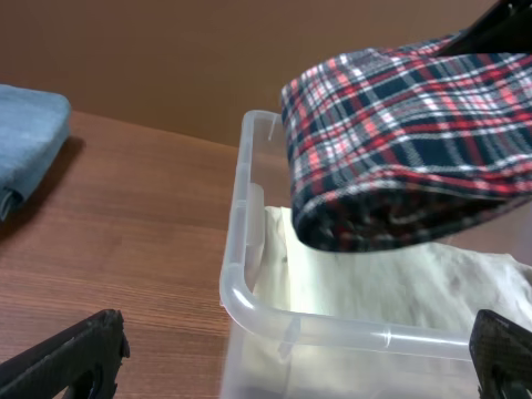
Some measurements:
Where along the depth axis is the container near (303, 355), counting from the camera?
Around 17.9 cm.

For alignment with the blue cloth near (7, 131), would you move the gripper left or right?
Left.

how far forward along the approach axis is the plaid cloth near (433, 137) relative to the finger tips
Around 11.5 cm.

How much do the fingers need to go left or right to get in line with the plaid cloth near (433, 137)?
Right by 7.1 cm.

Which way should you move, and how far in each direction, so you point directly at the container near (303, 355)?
Right by 0.1 cm and down by 7.6 cm.

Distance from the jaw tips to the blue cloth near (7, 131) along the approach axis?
Around 28.9 cm.

